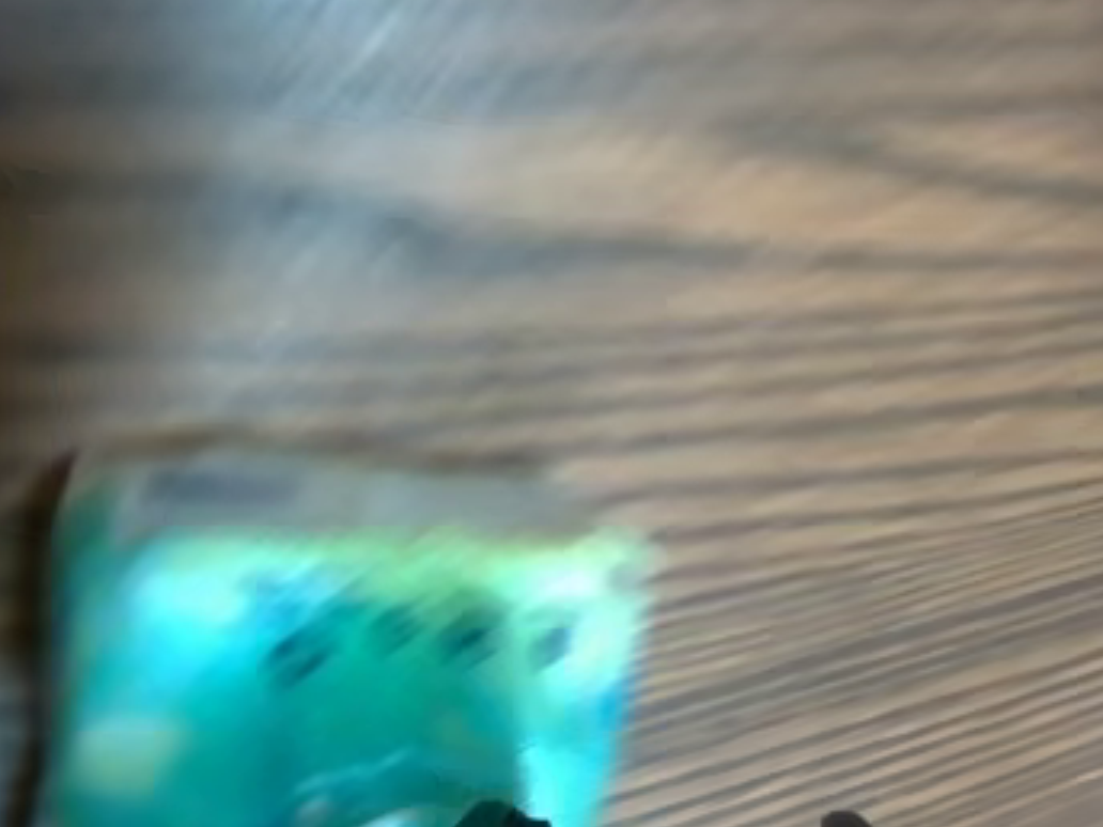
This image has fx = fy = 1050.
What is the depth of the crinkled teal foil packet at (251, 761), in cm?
9.5
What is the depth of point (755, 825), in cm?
15.7
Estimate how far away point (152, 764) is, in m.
0.08
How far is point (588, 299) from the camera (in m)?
0.12
